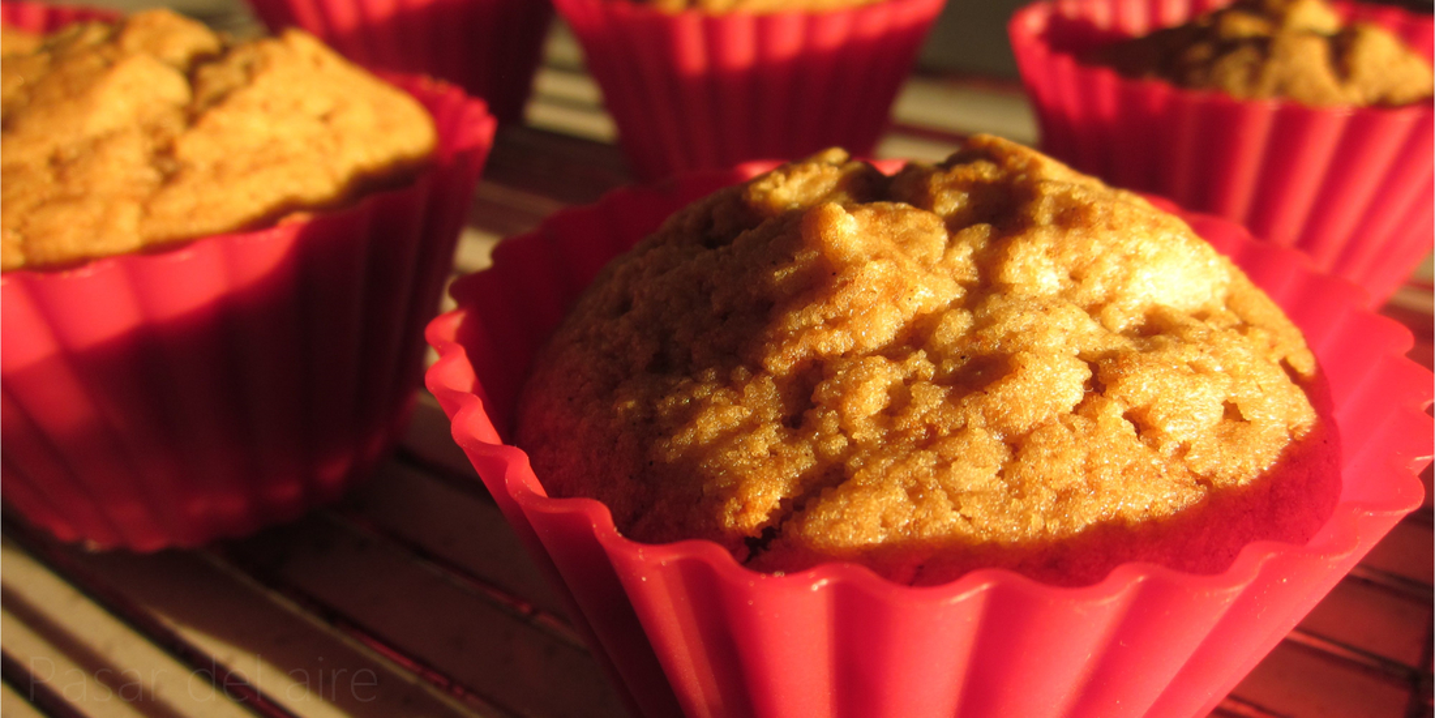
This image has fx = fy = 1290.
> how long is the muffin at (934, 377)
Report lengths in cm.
5.7cm.
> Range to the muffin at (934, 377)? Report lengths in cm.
9.3cm.
